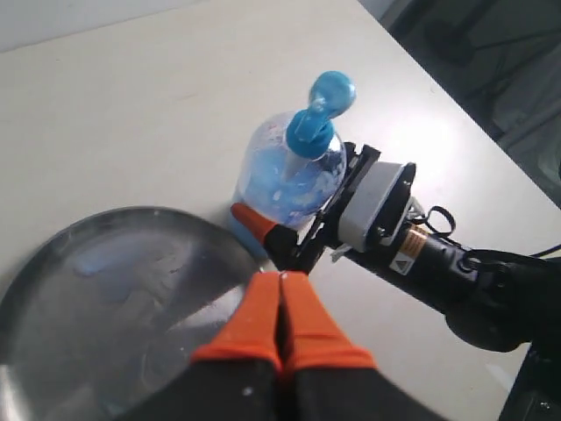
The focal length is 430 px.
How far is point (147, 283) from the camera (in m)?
0.432
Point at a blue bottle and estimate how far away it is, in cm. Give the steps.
Position in the image: (294, 161)
Endpoints: (258, 127), (345, 162)
Apparent span = √((345 - 258)² + (162 - 127)²) = 94 px
Real span ≈ 8.0 cm
Depth = focal length · real span / apparent span = 430 · 8.0 / 94 = 36.6 cm
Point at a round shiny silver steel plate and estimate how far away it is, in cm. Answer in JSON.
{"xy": [106, 315], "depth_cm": 40.4}
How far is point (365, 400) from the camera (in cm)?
6.4
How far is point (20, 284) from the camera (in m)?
0.379
